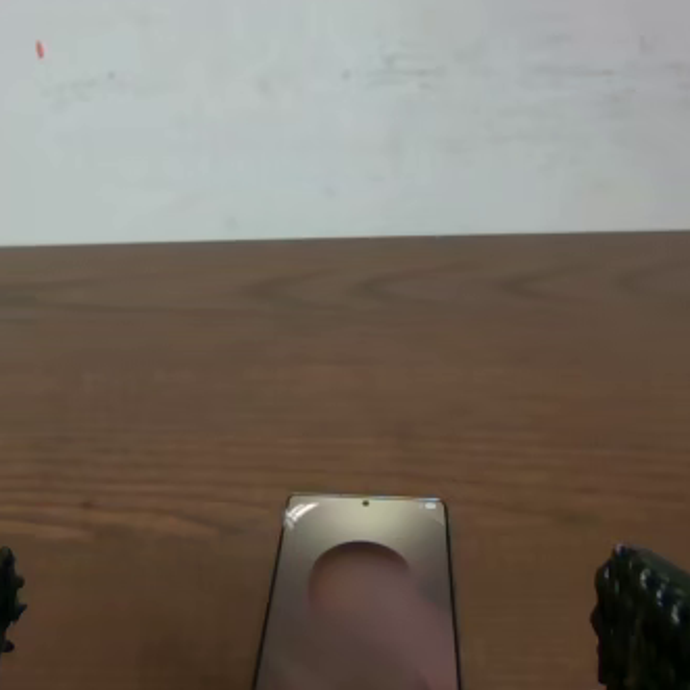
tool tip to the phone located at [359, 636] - 193 millimetres
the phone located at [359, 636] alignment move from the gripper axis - 21 millimetres to the right; 150 millimetres down
